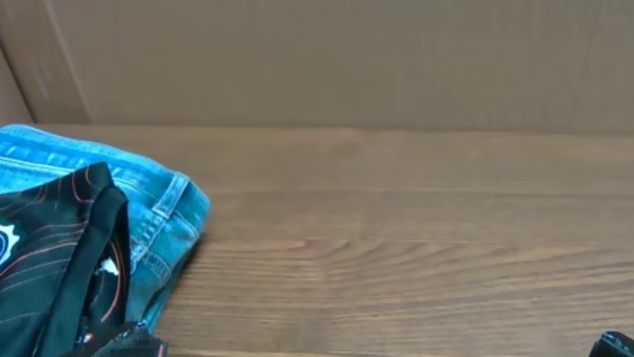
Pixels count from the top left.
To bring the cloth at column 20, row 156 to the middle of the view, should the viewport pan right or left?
left
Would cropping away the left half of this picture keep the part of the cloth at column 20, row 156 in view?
no
